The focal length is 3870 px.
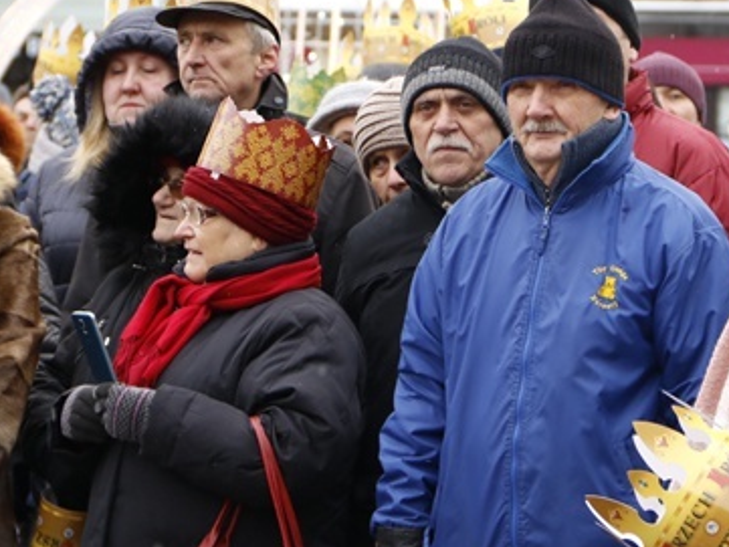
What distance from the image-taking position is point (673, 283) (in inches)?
308

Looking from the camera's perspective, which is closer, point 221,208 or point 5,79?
point 221,208

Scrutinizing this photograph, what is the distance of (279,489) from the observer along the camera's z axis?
824 cm

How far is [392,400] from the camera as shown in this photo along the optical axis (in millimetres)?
8971

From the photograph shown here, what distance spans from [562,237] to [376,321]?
130 centimetres

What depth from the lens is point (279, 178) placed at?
867 centimetres

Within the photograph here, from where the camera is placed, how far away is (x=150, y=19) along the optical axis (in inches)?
435

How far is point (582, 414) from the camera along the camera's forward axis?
773cm

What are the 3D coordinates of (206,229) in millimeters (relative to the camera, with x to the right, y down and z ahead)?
(-353, -100, 8684)

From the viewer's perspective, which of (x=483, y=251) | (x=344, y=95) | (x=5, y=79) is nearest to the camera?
(x=483, y=251)

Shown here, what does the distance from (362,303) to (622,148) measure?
1.34 m

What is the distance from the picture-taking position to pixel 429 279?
8293mm

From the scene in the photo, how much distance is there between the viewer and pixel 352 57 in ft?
62.8

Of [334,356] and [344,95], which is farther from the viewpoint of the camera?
[344,95]

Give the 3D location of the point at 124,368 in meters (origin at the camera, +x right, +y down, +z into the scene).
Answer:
(-0.54, 0.21, 8.78)

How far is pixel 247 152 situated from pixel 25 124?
9429 millimetres

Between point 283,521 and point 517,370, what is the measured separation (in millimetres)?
734

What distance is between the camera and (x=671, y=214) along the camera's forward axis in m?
7.91

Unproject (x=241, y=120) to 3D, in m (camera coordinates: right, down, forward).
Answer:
(-0.28, -0.34, 8.70)

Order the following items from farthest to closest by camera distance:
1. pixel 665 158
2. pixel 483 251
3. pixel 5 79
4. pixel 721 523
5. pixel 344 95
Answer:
pixel 5 79 → pixel 344 95 → pixel 665 158 → pixel 483 251 → pixel 721 523

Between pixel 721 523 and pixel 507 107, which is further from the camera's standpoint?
pixel 507 107

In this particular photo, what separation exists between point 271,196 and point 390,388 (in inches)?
25.4

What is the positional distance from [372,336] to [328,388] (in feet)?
2.73
